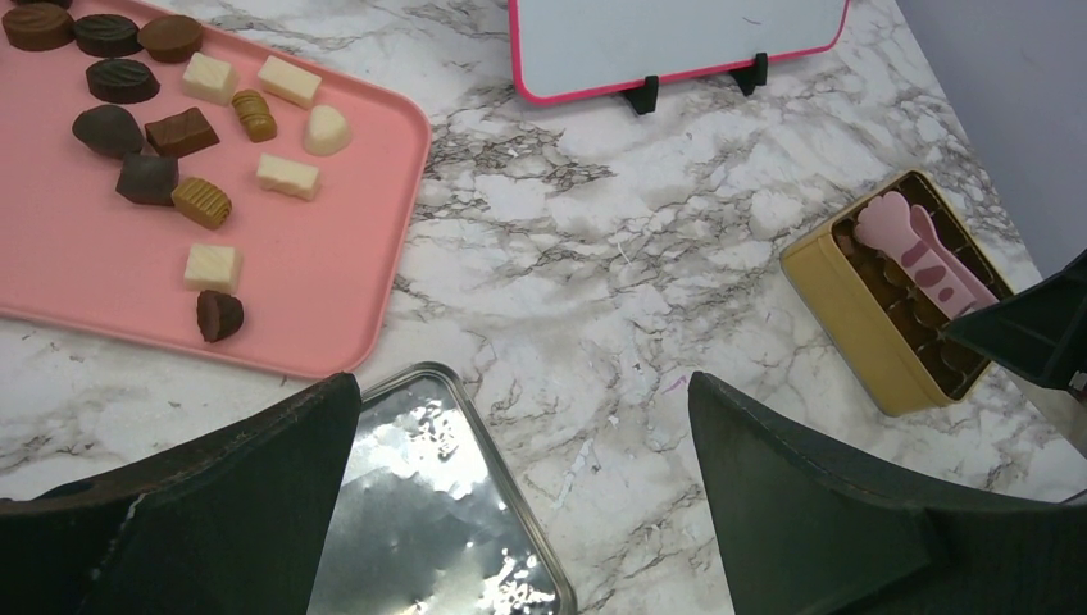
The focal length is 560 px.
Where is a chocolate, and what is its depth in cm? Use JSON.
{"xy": [182, 133], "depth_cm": 33.6}
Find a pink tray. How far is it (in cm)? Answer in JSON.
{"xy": [92, 249], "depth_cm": 31.1}
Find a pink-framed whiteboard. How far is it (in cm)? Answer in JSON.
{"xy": [594, 45], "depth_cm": 44.5}
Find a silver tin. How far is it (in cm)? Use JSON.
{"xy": [436, 543], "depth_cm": 32.2}
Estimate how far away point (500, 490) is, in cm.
34.6
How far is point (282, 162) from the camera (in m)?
0.35
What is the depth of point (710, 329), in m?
0.45
